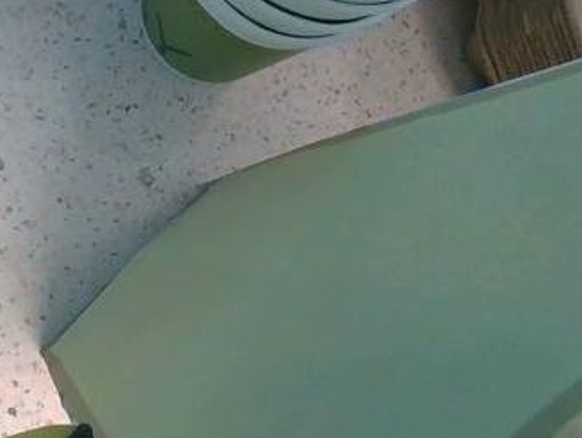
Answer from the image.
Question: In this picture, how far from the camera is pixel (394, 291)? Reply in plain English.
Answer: From the viewpoint of this photo, pixel (394, 291) is 114 mm away.

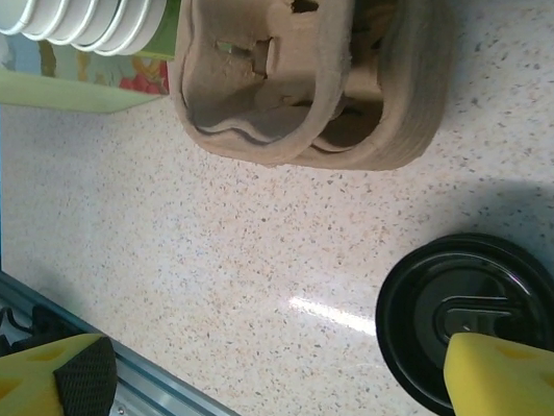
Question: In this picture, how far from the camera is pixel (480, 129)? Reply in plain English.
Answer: From the viewpoint of this photo, pixel (480, 129) is 245 mm away.

